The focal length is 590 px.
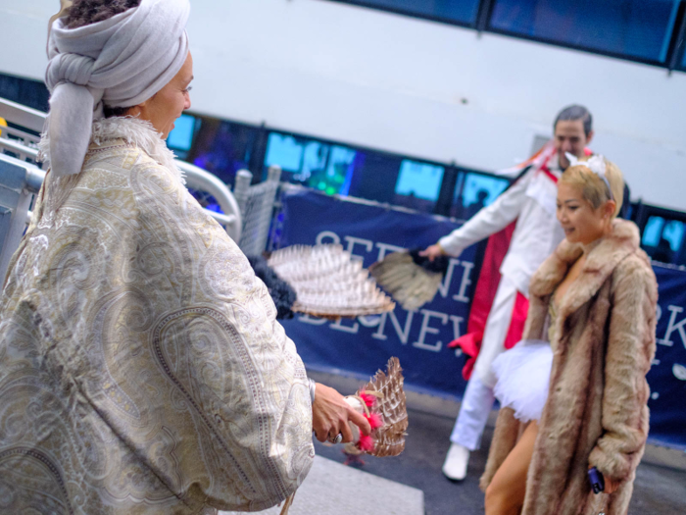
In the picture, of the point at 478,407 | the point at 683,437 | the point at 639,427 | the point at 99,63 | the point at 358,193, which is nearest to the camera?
the point at 99,63

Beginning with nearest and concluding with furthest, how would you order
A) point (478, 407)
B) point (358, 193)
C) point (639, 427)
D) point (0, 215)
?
point (0, 215)
point (639, 427)
point (478, 407)
point (358, 193)

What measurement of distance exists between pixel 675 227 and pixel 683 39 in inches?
75.1

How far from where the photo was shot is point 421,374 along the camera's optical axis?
4.55 metres

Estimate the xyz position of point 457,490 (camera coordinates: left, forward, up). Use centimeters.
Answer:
(-69, 355, -140)

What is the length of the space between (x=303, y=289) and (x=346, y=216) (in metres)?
2.65

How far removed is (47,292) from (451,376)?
153 inches

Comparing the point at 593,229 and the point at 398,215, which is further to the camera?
the point at 398,215

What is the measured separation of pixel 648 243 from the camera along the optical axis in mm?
6133

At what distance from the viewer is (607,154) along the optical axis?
6.04m

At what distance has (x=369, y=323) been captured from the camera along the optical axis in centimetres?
451

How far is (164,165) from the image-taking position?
3.75 feet

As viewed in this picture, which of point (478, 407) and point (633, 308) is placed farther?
point (478, 407)

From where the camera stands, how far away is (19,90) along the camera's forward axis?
6445mm

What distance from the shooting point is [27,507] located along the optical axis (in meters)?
1.02

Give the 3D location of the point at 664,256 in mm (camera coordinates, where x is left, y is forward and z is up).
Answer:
(-3331, 6109, 10)

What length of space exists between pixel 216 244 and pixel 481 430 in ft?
10.1

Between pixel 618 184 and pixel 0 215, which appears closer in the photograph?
pixel 0 215

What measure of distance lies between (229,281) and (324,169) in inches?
212

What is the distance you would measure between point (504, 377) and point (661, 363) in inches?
87.1

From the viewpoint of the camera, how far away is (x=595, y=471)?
2.19m

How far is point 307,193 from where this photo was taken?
4641 millimetres

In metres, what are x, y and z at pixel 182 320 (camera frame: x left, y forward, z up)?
(0.28, 1.02, -0.11)
